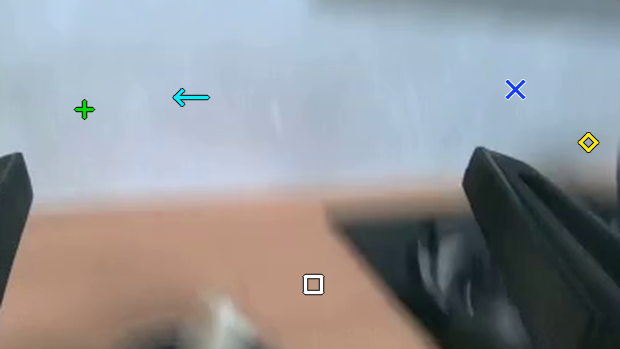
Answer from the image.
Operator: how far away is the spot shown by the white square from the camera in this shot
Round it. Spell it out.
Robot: eighty-four centimetres
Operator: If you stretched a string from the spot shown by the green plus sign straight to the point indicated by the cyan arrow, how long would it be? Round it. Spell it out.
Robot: twelve centimetres
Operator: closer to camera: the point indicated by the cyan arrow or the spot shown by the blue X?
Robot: the point indicated by the cyan arrow
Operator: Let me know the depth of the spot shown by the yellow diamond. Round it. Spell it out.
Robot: one hundred thirty centimetres
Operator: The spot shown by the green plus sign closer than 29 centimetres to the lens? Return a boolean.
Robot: false
